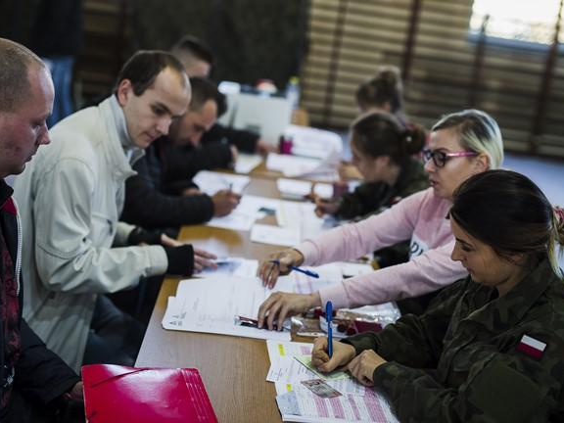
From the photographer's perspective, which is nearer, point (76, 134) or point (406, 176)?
point (76, 134)

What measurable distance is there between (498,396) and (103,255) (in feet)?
4.52

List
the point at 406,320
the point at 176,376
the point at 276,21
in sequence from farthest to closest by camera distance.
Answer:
the point at 276,21
the point at 406,320
the point at 176,376

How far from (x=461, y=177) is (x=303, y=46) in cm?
592

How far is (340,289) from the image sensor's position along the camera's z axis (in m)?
2.26

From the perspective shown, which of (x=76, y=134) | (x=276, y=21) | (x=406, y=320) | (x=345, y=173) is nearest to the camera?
(x=406, y=320)

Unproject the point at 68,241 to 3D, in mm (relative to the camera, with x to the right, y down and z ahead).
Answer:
(-658, 92, 2317)

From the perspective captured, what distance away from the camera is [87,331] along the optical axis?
254cm

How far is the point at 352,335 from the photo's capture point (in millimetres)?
2118

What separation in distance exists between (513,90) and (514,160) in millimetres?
819

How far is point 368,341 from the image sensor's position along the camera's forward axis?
77.4 inches

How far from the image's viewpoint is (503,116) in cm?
902

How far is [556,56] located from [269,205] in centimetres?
637

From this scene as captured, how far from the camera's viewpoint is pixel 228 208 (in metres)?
3.33

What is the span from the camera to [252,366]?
187 cm

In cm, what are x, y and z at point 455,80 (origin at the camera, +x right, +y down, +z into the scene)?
(207, -155, 896)

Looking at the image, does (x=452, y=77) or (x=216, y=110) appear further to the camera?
(x=452, y=77)

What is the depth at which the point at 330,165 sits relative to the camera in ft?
15.4

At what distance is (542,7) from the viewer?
8.72 m

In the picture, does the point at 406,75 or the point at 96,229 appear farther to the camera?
the point at 406,75

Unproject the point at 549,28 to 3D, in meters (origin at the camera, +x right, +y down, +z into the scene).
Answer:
(3.11, -2.12, 8.75)

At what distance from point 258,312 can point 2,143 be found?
87 centimetres

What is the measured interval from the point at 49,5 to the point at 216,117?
3.22m
